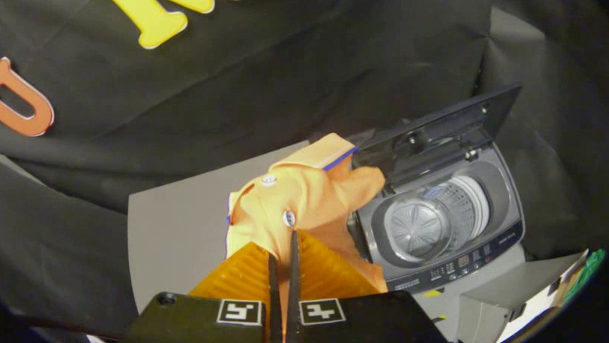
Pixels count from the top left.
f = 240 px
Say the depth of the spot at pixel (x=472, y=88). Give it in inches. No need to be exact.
29 inches
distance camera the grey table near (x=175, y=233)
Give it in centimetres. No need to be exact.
32 centimetres
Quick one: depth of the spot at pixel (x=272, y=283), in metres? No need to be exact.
0.10 metres
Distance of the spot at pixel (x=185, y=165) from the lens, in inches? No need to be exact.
32 inches
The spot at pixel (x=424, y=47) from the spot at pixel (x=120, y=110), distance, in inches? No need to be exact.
39 inches
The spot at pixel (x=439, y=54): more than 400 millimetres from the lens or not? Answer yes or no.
yes
